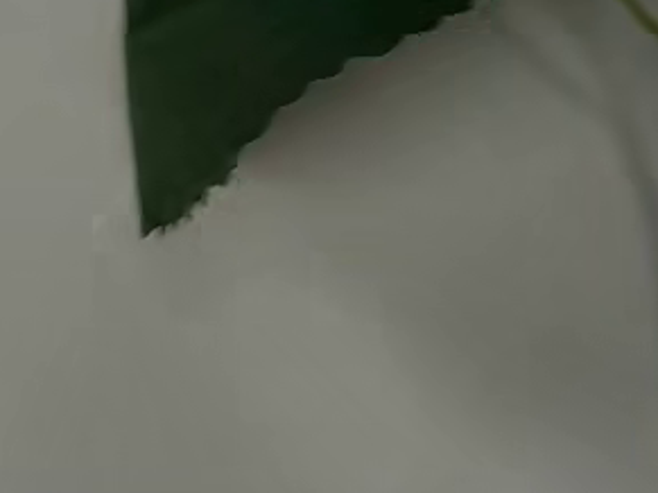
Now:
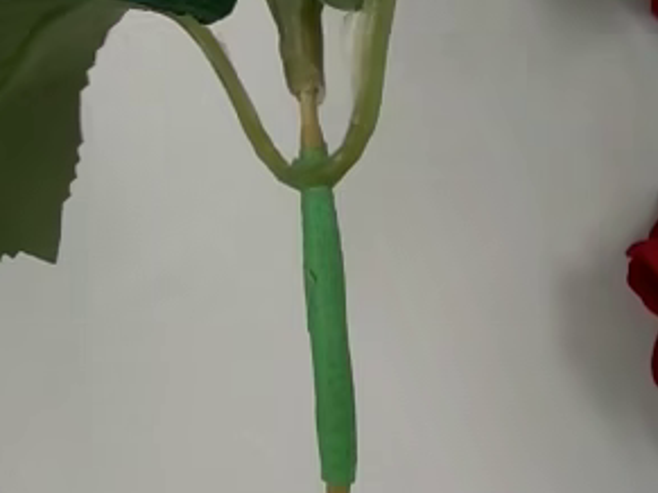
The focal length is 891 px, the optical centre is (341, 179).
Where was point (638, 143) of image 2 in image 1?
out of view
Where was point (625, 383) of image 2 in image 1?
out of view
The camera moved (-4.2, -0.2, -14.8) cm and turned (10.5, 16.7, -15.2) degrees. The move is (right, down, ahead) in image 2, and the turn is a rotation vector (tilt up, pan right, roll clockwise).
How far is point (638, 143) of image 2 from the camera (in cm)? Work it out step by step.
Match in image 1: out of view, so can't triangulate
Estimated depth ≈ 33.0 cm
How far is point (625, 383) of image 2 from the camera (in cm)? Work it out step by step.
Match in image 1: out of view, so can't triangulate
Estimated depth ≈ 33.1 cm
